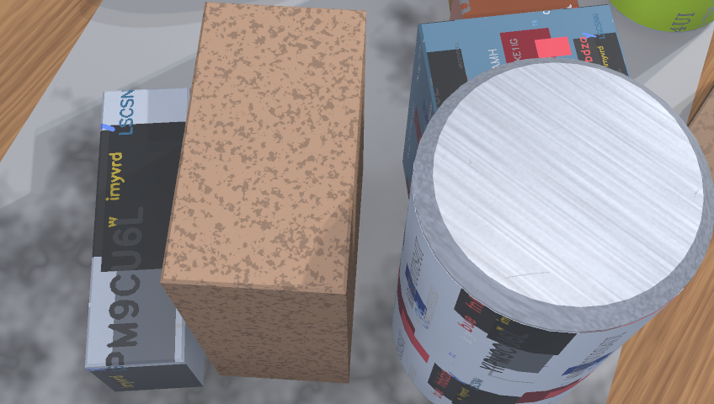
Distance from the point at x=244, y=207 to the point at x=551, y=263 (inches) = 2.9 inches
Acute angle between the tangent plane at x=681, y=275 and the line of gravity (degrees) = 45°
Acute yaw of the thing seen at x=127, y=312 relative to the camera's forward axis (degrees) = 4°
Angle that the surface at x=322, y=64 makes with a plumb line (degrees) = 90°
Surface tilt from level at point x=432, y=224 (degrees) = 45°
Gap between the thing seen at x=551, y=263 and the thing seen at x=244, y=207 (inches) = 0.5 inches
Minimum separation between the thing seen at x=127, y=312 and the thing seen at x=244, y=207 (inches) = 0.2 inches
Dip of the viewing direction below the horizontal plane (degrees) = 66°
